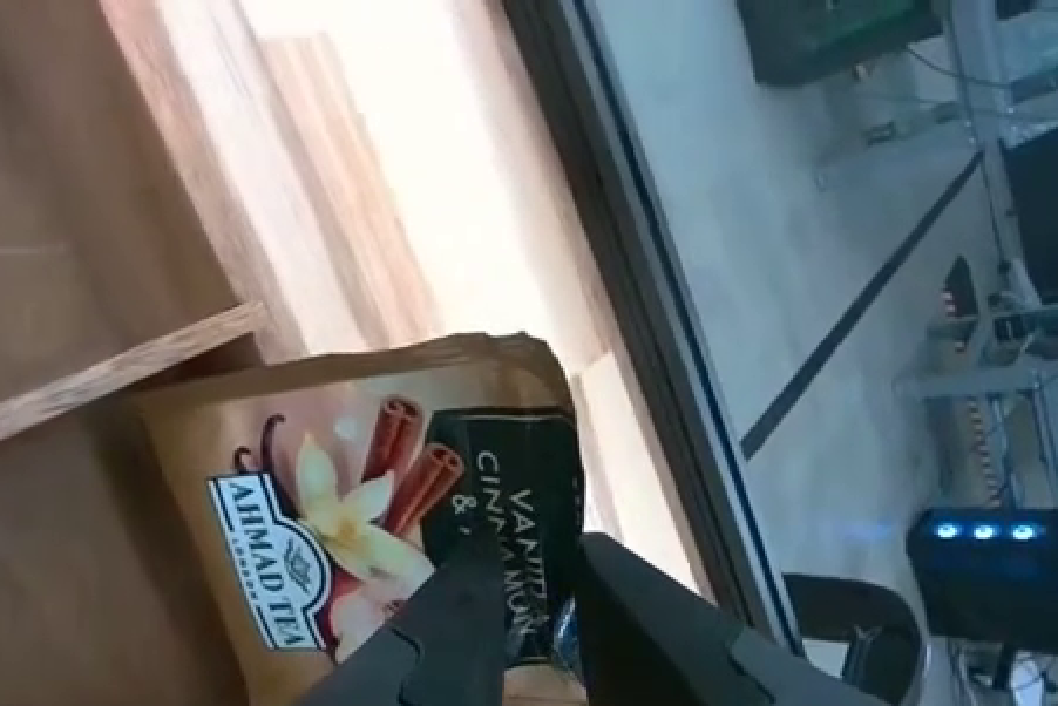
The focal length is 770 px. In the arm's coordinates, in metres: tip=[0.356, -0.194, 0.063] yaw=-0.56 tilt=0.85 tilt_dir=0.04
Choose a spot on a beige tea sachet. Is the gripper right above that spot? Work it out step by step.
Beige tea sachet: pixel (383, 528)
Spot straight below the gripper: (281, 531)
Offset right in the image ≈ -0.015 m (measured in the arm's xy plane; from this camera angle, the point appears right of the landing spot)
Offset up in the image ≈ 0.003 m
Image right, in the arm's axes = (cos(yaw), sin(yaw)) = (cos(-0.56), sin(-0.56)) = (0.847, -0.531)
Image up, in the arm's axes = (-sin(yaw), cos(yaw)) = (0.531, 0.847)
Move = offset right · image right + offset up · image up = -0.015 · (0.847, -0.531) + 0.003 · (0.531, 0.847) = (-0.011, 0.011) m
New position = tip + move = (0.356, -0.194) + (-0.011, 0.011) = (0.345, -0.183) m
Distance to move = √((-0.011)² + 0.011²) = 0.016 m
Lined up (within 0.02 m)? 0.016 < 0.02, so yes
